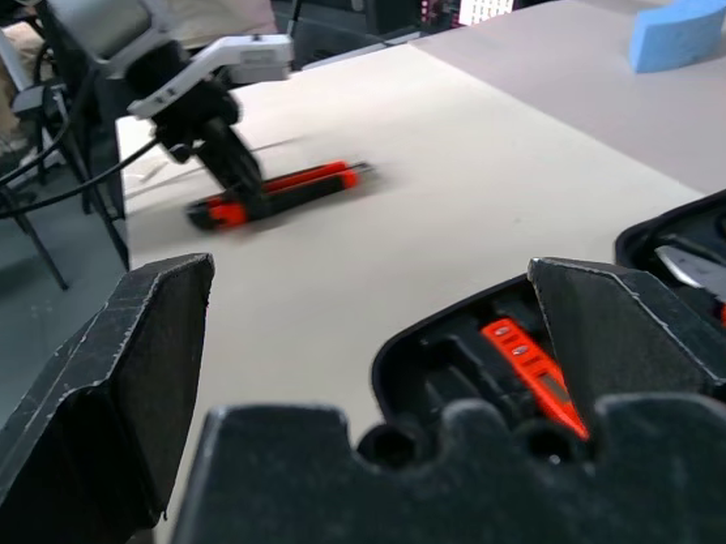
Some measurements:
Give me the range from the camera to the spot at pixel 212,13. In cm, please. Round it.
87 centimeters

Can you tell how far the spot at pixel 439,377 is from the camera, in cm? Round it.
25 centimeters

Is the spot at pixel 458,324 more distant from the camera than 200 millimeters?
yes

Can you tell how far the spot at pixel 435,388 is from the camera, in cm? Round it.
25 centimeters

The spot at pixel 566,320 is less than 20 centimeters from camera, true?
yes

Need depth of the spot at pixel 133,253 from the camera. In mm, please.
392 millimeters

